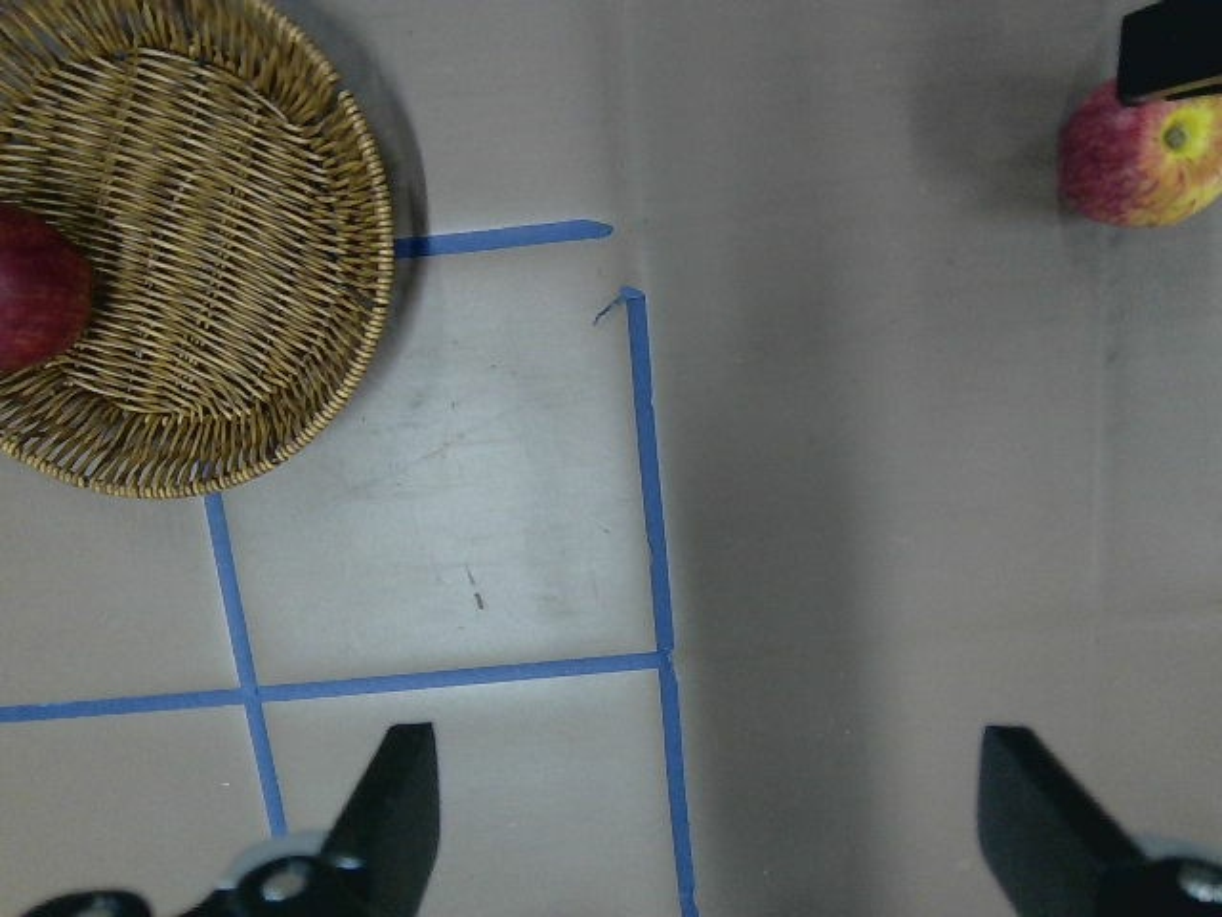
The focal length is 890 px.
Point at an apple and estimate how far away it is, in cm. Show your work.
Location: (44, 272)
Opposite edges: (46, 222), (46, 360)
Size in pixels = 360 - 222 = 138 px
Physical size ≈ 6.3 cm
Distance = focal length * physical size / size in pixels = 890 * 6.3 / 138 = 40.6 cm
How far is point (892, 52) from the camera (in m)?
0.423
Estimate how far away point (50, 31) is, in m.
0.410
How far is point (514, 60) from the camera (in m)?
0.425
